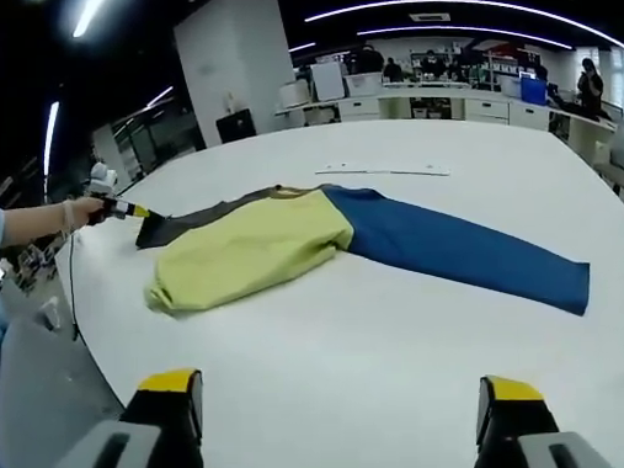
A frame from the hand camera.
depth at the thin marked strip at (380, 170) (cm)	52.1
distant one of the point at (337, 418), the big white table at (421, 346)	big white table at (421, 346)
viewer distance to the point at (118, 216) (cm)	49.6
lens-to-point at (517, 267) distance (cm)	22.4
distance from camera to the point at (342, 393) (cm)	17.9
